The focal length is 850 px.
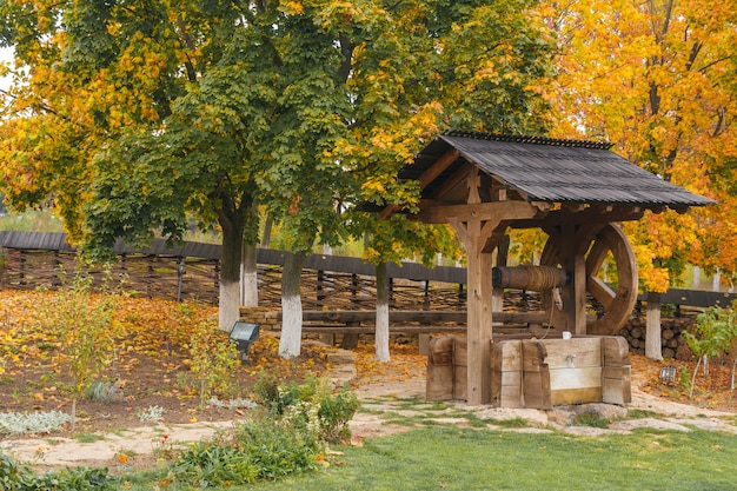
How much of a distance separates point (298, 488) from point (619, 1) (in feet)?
37.8

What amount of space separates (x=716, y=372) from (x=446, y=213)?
8.46 metres

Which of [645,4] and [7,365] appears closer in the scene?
[7,365]

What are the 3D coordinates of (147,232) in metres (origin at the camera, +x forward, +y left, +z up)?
(12.27, 3.19, 0.19)

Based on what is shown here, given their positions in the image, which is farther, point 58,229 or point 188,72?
point 58,229

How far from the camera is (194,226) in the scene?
3456 centimetres

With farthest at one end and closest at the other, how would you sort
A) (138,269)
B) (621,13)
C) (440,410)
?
(138,269)
(621,13)
(440,410)

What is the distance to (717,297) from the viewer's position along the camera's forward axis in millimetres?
18812

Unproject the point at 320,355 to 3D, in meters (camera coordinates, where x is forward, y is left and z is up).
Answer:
(14.46, 0.81, -1.86)

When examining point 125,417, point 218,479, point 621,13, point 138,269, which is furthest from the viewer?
point 138,269

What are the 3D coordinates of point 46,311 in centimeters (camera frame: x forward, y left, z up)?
(1041, 394, -81)

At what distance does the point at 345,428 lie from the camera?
26.7 feet

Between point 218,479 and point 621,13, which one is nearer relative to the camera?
point 218,479

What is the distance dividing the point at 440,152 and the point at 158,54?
4691mm

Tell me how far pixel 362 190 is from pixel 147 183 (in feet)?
10.0

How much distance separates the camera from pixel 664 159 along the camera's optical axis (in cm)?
1731

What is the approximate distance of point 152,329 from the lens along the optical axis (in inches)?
580

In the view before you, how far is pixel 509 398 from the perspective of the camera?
33.6ft

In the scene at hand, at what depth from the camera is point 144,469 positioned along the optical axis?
21.4 ft

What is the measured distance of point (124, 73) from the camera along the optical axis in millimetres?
12531

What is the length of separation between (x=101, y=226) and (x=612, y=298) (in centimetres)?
726

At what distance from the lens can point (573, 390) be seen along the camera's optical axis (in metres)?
10.5

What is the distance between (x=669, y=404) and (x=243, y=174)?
23.6 ft
